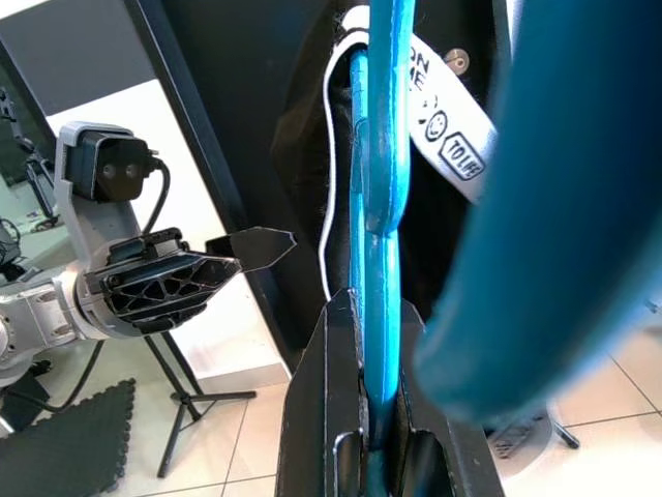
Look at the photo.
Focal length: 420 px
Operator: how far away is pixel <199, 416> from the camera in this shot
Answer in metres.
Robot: 1.265 metres.
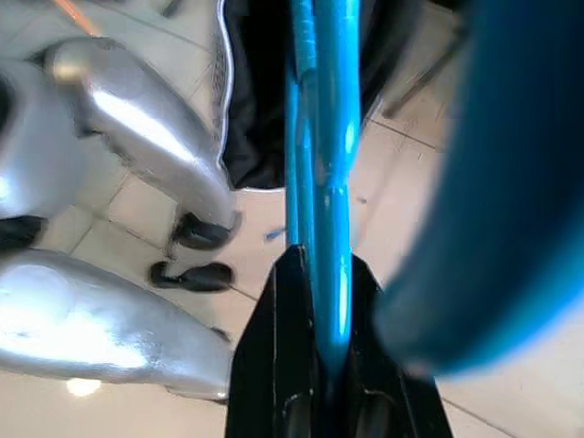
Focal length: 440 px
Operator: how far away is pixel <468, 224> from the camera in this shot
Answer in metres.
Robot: 0.061 metres.
